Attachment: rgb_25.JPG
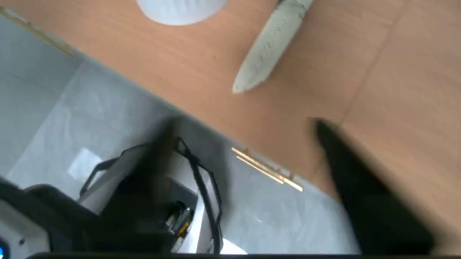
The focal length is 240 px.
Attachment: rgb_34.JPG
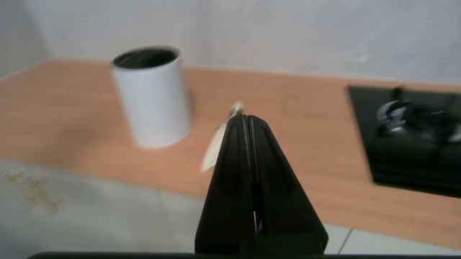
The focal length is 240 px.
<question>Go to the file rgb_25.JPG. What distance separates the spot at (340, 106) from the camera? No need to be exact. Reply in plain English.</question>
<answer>The spot at (340, 106) sits about 0.30 m away.</answer>
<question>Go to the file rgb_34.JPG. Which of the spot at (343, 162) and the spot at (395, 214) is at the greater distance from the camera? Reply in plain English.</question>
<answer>It would be the spot at (343, 162).</answer>
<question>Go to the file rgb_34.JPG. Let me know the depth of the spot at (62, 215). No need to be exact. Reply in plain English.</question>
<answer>0.75 m.</answer>
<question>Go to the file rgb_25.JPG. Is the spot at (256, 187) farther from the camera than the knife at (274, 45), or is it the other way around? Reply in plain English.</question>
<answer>Probably the spot at (256, 187).</answer>
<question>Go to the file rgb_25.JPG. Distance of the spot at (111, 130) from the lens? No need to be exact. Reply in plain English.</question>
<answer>1.16 m.</answer>
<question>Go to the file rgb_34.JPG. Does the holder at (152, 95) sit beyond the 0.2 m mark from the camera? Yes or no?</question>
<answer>Yes.</answer>
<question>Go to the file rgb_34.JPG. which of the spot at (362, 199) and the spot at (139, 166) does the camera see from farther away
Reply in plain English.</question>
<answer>The spot at (139, 166) is farther.</answer>
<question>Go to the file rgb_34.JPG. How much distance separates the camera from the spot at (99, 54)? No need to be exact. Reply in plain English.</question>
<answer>About 1.01 m.</answer>
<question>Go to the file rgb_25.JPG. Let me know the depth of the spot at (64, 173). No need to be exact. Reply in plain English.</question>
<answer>Depth: 1.18 m.</answer>
